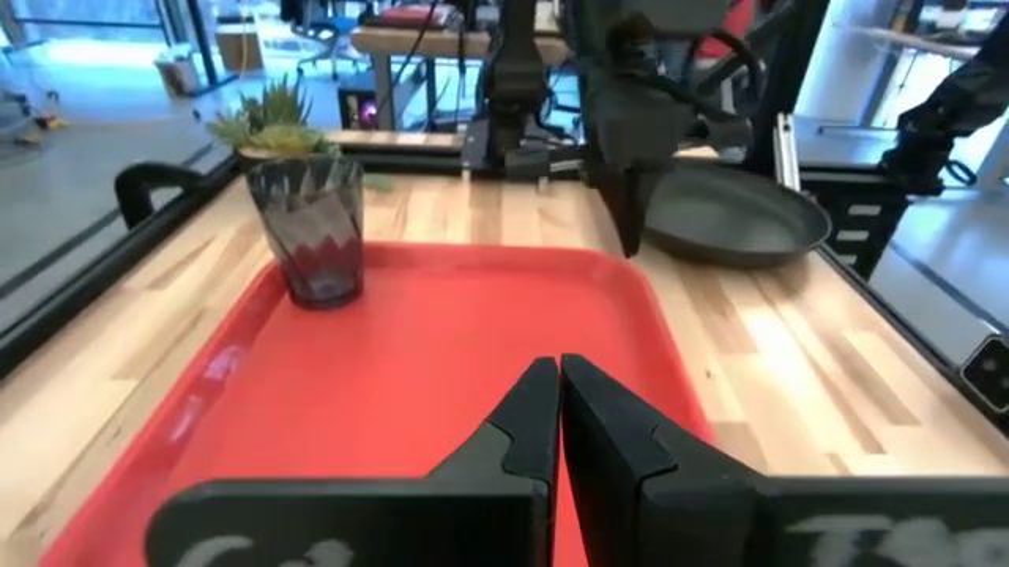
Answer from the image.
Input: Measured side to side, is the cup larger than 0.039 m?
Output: yes
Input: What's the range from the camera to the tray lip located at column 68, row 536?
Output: about 0.245 m
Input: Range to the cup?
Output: about 0.405 m
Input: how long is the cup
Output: about 0.128 m
